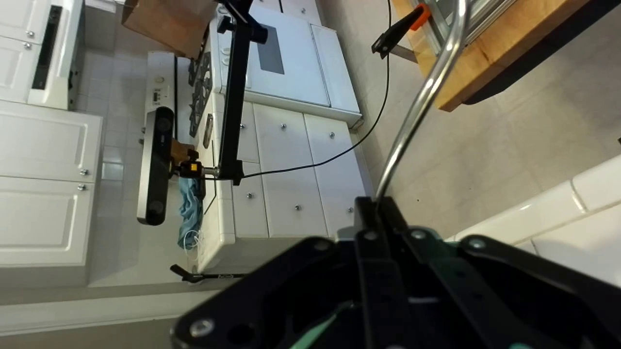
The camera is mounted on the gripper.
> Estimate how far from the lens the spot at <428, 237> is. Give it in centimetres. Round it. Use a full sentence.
The spot at <428, 237> has a depth from the camera of 13cm.
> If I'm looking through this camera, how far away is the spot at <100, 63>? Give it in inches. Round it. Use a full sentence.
The camera sees the spot at <100, 63> at a depth of 89in.
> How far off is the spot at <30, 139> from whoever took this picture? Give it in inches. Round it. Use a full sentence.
The distance between the lens and the spot at <30, 139> is 60in.
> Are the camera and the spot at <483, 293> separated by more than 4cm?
Yes.
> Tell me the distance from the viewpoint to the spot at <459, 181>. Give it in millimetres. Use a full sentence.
In this image, the depth of the spot at <459, 181> is roughly 1624mm.
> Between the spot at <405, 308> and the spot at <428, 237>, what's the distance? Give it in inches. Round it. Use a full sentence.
The segment joining the spot at <405, 308> and the spot at <428, 237> has a length of 2in.
